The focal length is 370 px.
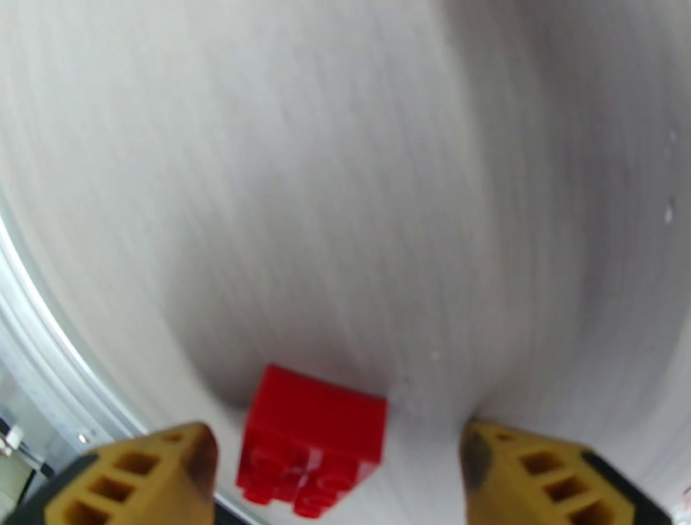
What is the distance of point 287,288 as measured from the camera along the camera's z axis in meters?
0.072

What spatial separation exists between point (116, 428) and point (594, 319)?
0.205 metres

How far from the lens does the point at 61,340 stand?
0.110 m

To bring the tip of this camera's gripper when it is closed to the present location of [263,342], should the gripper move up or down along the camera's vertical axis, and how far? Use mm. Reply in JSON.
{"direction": "up", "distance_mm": 31}

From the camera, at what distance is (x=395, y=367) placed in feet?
0.260

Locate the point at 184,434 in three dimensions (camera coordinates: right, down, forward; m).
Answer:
(-0.040, 0.043, 0.079)

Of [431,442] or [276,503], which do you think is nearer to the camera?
[431,442]

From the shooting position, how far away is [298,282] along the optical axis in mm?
71

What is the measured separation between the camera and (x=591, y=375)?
2.87 inches

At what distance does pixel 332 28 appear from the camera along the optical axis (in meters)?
0.044

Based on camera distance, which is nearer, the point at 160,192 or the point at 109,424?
the point at 160,192

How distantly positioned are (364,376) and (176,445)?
0.163 feet

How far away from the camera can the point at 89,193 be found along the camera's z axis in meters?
0.067

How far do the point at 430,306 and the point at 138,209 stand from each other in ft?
0.209

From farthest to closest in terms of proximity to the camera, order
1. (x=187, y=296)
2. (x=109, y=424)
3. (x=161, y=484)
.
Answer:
(x=109, y=424) → (x=187, y=296) → (x=161, y=484)

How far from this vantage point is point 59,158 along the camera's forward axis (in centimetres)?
6.3

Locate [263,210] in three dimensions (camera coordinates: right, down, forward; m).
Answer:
(-0.014, -0.010, 0.063)

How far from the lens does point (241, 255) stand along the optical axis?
0.227ft

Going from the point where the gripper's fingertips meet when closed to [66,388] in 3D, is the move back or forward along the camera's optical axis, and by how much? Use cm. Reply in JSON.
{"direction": "forward", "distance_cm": 4.4}

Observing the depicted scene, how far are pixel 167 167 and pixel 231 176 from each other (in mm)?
14

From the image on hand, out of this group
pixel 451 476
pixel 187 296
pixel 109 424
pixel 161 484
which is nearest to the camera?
pixel 161 484

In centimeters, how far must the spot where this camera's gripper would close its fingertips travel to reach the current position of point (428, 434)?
2.3

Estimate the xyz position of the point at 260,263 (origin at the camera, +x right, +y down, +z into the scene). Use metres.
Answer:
(-0.016, -0.001, 0.070)

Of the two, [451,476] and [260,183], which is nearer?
[260,183]

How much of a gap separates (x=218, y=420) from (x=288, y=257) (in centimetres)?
7.4

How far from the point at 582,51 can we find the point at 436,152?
0.032 metres

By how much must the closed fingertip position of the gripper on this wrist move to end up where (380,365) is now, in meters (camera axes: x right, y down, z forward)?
(0.007, -0.027, -0.010)
